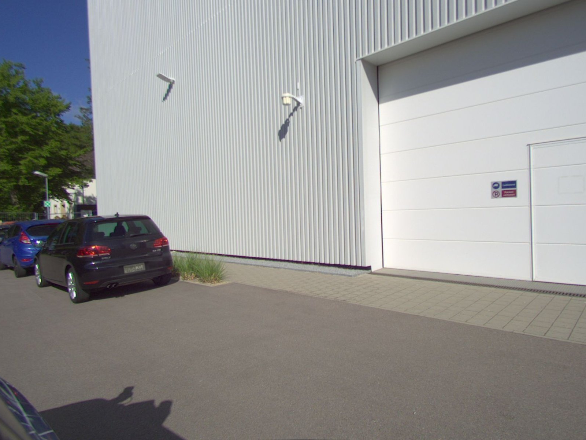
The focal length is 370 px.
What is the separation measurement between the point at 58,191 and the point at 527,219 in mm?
35738

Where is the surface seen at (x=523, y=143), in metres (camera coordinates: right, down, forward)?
(3.88, -1.25, 6.02)

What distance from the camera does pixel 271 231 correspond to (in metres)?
9.62

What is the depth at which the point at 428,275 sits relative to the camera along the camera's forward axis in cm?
726

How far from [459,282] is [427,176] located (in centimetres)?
209

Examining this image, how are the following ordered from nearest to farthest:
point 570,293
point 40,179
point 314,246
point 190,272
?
point 570,293, point 190,272, point 314,246, point 40,179

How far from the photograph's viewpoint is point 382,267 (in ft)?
26.0

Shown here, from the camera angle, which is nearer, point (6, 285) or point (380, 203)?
point (380, 203)

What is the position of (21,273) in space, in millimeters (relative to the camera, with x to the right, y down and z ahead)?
(-7080, 1360, 9843)

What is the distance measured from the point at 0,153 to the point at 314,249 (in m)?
28.6

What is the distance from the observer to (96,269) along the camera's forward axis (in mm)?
6165

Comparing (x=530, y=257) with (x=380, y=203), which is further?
(x=380, y=203)

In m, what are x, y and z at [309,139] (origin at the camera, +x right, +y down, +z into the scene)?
(0.40, -1.84, 8.61)

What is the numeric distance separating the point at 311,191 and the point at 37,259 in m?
6.40

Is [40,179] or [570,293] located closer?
[570,293]

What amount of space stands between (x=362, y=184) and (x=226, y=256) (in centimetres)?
552

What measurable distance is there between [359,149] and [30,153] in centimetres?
3252

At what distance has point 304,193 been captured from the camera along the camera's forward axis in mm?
8773

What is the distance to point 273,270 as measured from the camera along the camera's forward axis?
8.57 meters

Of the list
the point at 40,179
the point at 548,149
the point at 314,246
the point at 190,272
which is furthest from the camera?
the point at 40,179

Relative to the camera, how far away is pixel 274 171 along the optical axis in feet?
31.1

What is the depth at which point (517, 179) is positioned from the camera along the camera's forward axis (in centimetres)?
616

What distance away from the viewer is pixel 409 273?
7499 mm
